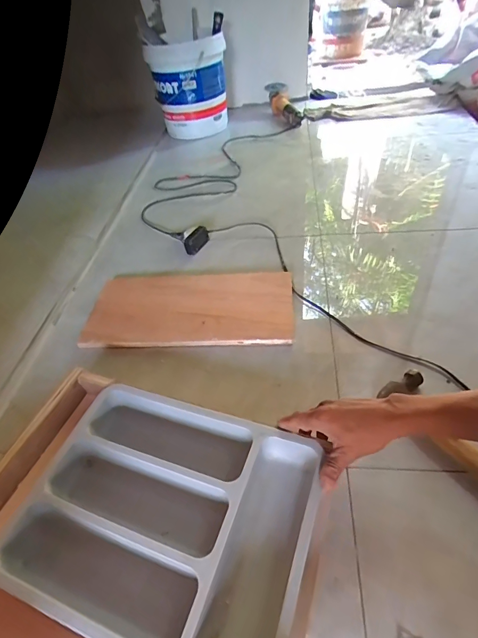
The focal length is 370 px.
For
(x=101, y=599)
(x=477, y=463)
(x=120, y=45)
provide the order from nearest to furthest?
(x=101, y=599) < (x=477, y=463) < (x=120, y=45)

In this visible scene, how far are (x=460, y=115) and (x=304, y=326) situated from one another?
1.21 m

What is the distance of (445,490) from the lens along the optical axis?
51.0 cm

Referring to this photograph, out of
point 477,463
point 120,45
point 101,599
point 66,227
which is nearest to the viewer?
point 101,599

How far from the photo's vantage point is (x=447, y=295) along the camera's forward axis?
0.76 metres

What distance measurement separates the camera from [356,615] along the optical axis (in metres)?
0.42

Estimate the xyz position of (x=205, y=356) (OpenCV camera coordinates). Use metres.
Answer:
(-0.064, 0.071, 0.709)

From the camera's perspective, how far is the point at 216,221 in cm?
110.9

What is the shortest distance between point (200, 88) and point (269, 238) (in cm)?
93.6

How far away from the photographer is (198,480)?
19.35 inches

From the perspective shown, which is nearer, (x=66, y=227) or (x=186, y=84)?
(x=66, y=227)

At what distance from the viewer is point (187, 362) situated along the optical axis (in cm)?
70.8

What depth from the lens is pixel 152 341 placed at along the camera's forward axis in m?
0.75

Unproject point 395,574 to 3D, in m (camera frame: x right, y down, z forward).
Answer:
(0.188, 0.307, 0.449)

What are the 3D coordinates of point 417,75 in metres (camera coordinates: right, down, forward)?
(0.824, -1.124, 1.723)

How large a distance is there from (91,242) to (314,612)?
39.06 inches

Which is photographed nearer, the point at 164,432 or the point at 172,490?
the point at 172,490

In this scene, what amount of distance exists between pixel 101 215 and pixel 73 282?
32.4 cm

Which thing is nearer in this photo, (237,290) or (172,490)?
(172,490)

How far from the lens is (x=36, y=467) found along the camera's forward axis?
0.59 meters

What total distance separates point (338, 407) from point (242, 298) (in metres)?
0.40

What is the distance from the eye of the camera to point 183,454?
588mm

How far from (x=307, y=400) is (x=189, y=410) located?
202 mm
